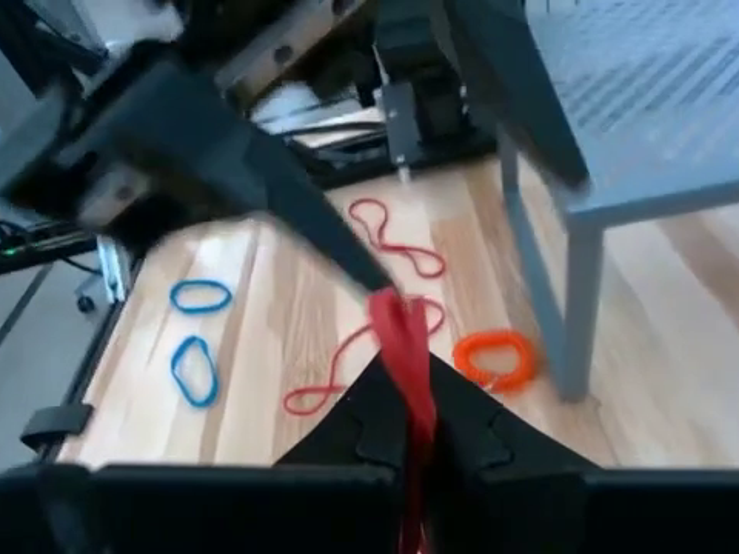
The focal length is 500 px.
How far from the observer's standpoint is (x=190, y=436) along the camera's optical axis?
36.7 centimetres

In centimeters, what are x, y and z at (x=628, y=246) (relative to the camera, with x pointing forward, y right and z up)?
(38.9, 20.0, 2.3)

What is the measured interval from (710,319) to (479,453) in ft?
1.105

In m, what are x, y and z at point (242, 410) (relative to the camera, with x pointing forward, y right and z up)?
(0.372, -0.096, -0.100)

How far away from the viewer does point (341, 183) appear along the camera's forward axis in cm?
55.7

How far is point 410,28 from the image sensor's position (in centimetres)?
45.0

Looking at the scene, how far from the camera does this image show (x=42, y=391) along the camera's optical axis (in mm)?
1713

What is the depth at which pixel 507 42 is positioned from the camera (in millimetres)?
105

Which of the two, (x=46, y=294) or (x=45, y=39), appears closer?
(x=45, y=39)

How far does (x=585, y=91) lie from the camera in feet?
0.879

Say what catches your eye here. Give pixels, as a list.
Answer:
- red rubber band [402,362]

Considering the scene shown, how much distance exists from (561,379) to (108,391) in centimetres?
36.3

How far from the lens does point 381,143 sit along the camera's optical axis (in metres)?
0.573

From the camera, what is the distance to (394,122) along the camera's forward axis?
561 mm

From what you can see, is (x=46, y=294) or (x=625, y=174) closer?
(x=625, y=174)

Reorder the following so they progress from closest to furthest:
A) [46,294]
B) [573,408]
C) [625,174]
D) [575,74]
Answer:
[625,174], [575,74], [573,408], [46,294]

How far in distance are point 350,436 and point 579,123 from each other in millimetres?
235

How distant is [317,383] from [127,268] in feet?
0.950
